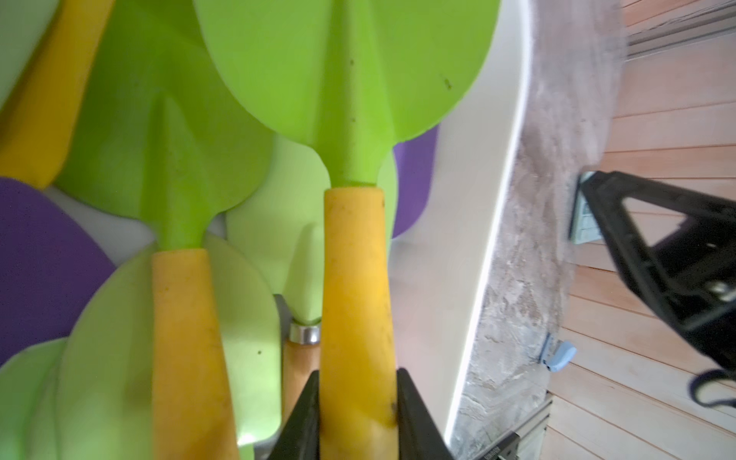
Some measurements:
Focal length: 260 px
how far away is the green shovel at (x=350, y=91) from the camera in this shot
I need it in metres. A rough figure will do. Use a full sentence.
Relative to the camera, the green shovel at (x=350, y=91) sits at a depth of 0.07m.
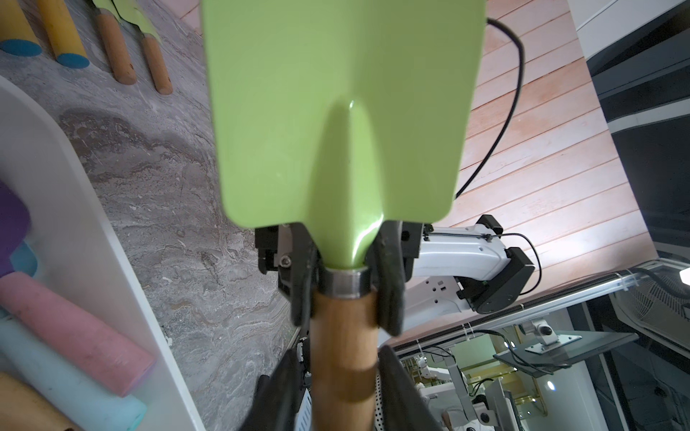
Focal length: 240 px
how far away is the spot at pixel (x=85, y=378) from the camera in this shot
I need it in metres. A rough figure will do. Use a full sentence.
Relative to the camera, the spot at pixel (x=85, y=378) sits at a depth of 0.15m.
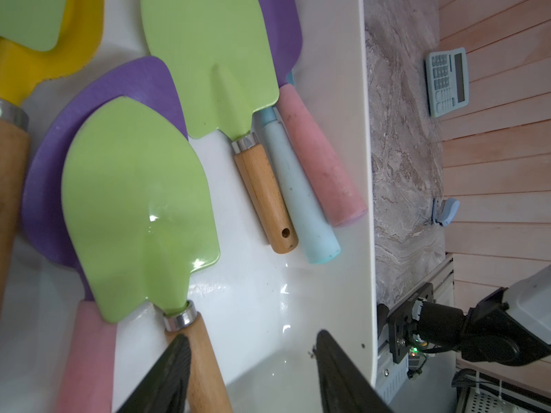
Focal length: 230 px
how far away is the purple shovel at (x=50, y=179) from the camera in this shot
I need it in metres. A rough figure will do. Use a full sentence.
Relative to the camera, the purple shovel at (x=50, y=179) sits at a depth of 0.09m.
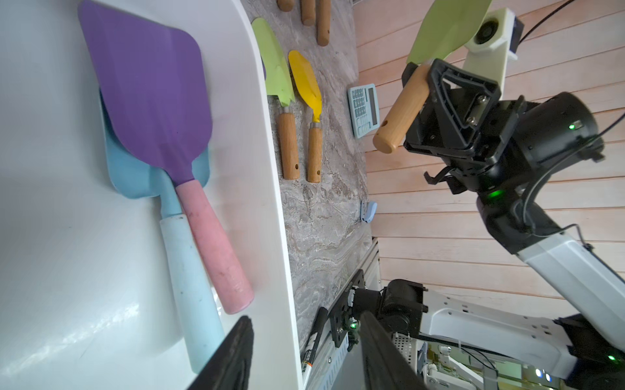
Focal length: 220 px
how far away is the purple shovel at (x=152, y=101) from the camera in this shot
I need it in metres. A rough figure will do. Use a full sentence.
Relative to the camera, the purple shovel at (x=152, y=101) sits at a depth of 0.15m.
